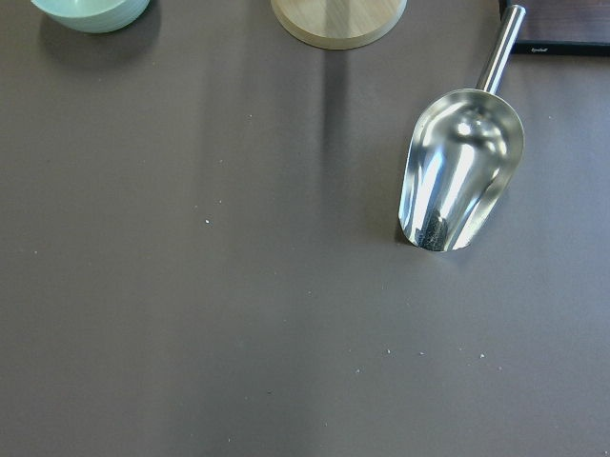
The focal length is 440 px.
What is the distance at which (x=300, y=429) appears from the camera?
372 millimetres

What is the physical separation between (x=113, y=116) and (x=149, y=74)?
0.191 feet

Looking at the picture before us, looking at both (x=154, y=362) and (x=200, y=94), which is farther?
(x=200, y=94)

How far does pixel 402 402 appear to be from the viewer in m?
0.375

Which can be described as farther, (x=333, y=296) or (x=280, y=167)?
(x=280, y=167)

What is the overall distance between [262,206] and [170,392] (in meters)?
0.186

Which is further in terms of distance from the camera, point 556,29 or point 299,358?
point 556,29

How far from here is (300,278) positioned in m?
0.405

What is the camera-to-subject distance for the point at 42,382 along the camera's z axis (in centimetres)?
38.9

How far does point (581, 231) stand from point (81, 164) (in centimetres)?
48.6

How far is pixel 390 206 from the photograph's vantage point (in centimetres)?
42.0

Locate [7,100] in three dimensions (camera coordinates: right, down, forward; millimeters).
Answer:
(-316, -134, 464)

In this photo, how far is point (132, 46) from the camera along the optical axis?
18.73 inches

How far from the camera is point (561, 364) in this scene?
14.87 inches

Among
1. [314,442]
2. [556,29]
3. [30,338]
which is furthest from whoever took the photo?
[556,29]

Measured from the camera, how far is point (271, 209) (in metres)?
0.423

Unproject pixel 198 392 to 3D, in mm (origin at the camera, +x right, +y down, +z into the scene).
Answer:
(-93, 144, 382)

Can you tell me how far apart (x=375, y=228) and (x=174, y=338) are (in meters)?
0.208

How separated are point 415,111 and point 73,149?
0.347 m

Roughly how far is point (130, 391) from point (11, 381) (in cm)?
10.8

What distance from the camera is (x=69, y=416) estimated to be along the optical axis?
381mm

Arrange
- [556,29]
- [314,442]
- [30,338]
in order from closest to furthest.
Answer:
[314,442], [30,338], [556,29]

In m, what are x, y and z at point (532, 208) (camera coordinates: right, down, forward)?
(0.212, -0.018, 0.414)
